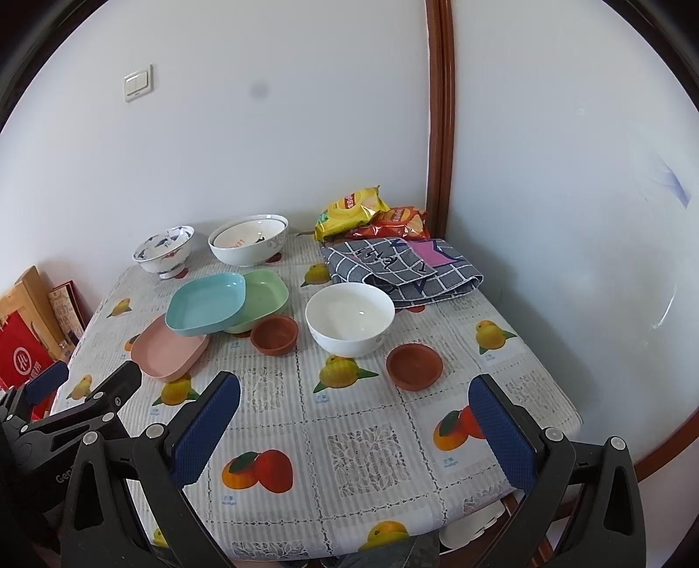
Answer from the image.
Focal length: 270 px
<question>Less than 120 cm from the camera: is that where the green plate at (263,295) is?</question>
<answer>yes</answer>
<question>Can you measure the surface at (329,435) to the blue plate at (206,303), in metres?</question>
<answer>0.304 m</answer>
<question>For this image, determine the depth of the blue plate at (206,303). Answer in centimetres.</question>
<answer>41.6 cm</answer>
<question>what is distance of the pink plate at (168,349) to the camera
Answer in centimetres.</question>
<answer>36.7 cm</answer>
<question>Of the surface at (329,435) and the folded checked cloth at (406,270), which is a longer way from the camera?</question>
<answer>the folded checked cloth at (406,270)</answer>
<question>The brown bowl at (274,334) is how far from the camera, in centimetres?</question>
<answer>39.2 cm</answer>
